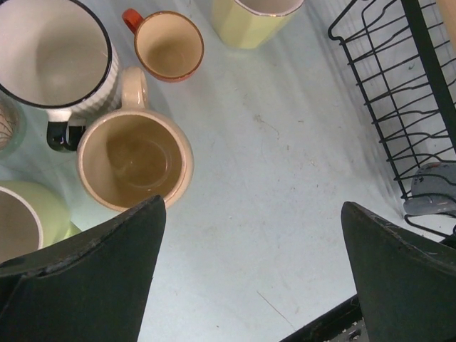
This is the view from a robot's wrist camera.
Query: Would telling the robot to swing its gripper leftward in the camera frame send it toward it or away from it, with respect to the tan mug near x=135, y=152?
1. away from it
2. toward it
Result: 2. toward it
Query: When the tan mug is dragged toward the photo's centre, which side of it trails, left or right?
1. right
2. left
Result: 2. left
